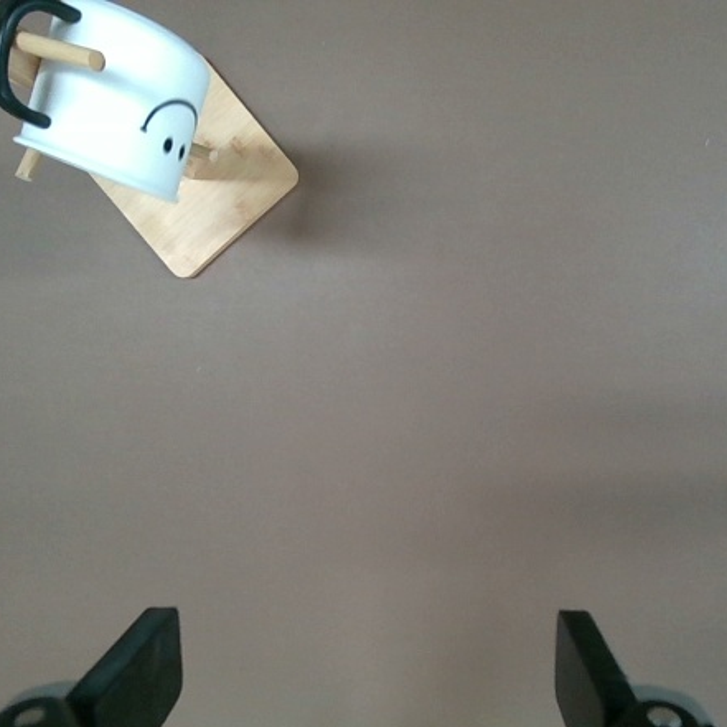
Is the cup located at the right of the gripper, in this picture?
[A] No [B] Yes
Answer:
A
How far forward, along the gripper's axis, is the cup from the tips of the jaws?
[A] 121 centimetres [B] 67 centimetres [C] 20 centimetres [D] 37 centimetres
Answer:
C
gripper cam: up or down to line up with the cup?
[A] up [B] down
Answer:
A
